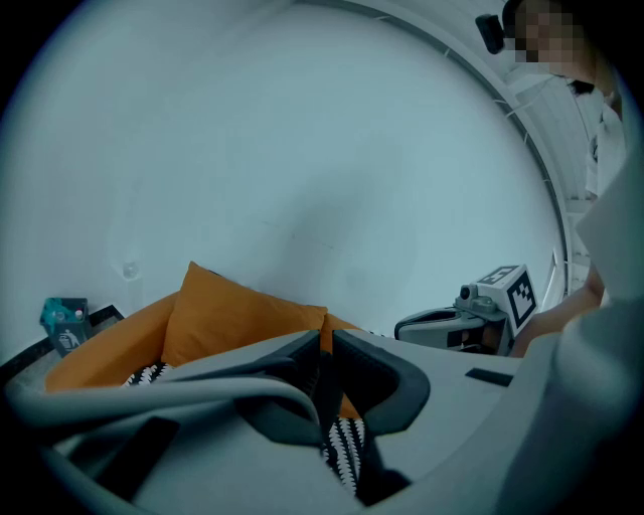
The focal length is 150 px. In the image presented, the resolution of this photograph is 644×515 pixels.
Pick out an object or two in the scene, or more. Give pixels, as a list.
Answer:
- thin black strap [324, 387]

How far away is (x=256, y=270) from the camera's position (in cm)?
57.8

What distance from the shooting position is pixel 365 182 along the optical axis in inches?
23.25

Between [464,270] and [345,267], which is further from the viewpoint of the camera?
[464,270]

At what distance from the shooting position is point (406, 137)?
0.59 meters

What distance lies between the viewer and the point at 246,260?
570 millimetres

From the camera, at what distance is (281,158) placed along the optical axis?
536 mm

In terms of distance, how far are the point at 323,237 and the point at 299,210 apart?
5.60 inches

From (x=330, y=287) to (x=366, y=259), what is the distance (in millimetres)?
189

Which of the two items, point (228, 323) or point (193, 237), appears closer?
point (228, 323)

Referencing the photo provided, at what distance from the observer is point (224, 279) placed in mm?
473

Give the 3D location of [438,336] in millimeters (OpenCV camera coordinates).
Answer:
(131, 91, 136)

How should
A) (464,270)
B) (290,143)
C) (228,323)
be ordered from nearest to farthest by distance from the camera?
(228,323), (290,143), (464,270)

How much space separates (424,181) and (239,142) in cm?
86.3

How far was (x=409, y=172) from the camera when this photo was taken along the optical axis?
60.9 cm

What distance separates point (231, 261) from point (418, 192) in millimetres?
891

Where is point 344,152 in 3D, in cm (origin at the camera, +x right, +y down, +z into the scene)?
(9.2, -44.1, 56.4)

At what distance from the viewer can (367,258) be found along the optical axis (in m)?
0.61
